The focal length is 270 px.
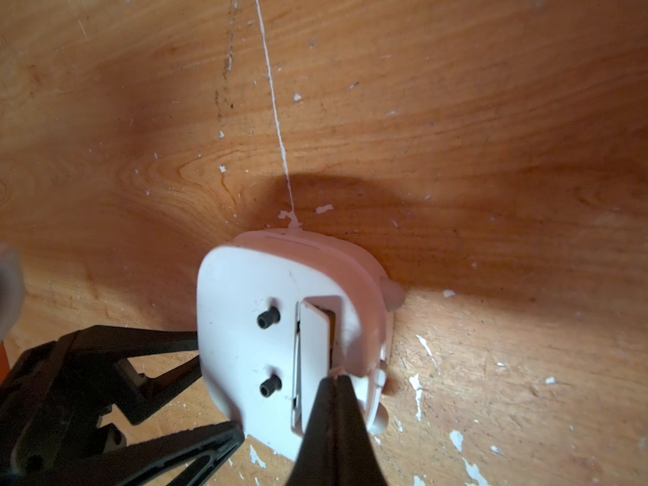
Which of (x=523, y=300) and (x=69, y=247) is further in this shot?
(x=69, y=247)

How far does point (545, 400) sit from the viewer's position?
10.8 cm

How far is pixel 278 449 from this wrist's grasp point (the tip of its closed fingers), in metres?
0.060

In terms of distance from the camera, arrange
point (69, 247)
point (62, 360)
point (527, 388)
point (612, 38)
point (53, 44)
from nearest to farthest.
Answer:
point (612, 38) → point (527, 388) → point (62, 360) → point (53, 44) → point (69, 247)

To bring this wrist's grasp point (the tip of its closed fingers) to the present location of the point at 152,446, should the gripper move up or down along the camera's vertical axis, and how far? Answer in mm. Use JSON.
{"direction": "down", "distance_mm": 34}

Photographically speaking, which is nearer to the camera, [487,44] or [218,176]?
[487,44]

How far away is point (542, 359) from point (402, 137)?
10.2 centimetres

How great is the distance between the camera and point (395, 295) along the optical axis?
4.71 inches

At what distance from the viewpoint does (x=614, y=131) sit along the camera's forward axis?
84mm

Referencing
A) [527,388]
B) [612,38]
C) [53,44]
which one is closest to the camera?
[612,38]

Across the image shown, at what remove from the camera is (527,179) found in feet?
0.320

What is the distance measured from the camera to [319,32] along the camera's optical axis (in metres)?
0.126

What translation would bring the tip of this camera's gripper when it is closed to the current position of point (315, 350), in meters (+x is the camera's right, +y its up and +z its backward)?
(-0.008, 0.012, -0.004)

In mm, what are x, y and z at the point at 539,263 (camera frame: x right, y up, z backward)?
(82, -7, -100)

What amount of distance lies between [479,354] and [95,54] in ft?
1.025

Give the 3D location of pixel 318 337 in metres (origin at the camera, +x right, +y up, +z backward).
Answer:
(-0.002, -0.032, -0.099)

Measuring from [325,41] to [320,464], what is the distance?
148 millimetres

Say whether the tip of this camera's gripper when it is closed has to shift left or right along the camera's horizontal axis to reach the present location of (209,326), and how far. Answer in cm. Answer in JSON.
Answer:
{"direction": "left", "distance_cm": 6.1}

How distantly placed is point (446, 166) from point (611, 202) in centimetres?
5.5

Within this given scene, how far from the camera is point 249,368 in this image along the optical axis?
0.413ft

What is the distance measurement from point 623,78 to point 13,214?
1.770ft

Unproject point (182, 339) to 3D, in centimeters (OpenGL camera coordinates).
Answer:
(-8.4, -5.4, -16.8)

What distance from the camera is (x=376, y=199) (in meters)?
0.126

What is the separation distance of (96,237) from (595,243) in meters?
0.346

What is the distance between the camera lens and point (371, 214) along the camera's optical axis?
12.9 cm

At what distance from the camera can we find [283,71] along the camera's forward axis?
0.453 feet

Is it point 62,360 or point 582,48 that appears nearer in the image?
point 582,48
